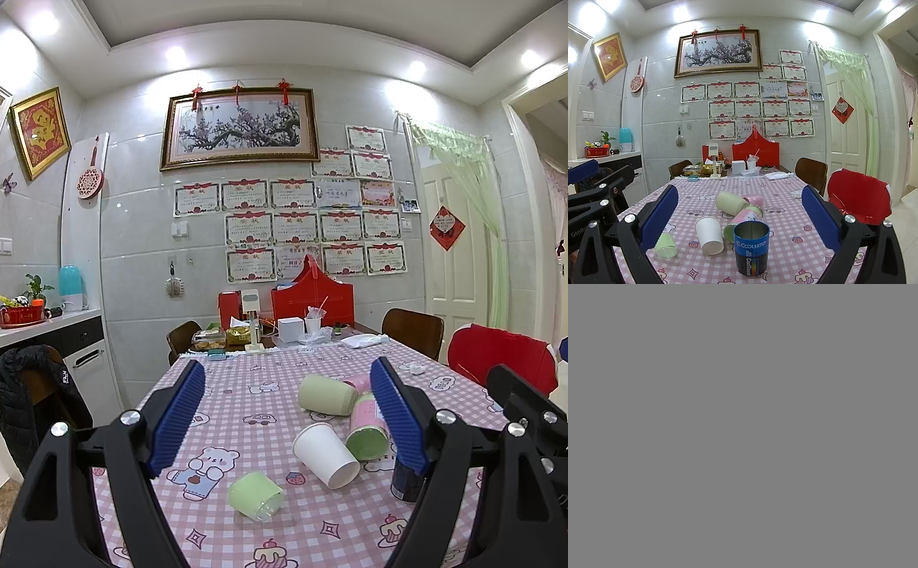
**The blue tin cup seen at <751, 248> nearer to the lens than the white paper cup seen at <710, 235>?
[A] Yes
[B] No**
A

**What's the range from the camera to the spot at pixel <737, 125>?
[A] 0.4 meters
[B] 0.7 meters
[C] 3.1 meters
[D] 1.5 meters**
D

**what is distance between the red-covered chair seen at <858, 199> and the white paper cup seen at <710, 235>
[A] 1.3 meters
[B] 0.6 meters**
B

**Depth ordering question: the spot at pixel <727, 75> in front of the red-covered chair seen at <858, 199> relative to the camera?
[A] No
[B] Yes**
A

**Along the viewing direction, how far away is the spot at pixel <779, 61>?
[A] 2.8 meters
[B] 5.2 meters
[C] 0.8 meters
[D] 1.5 meters**
D

**Looking at this photo, what's the depth of the spot at pixel <821, 97>?
[A] 2.4 meters
[B] 1.5 meters**
B

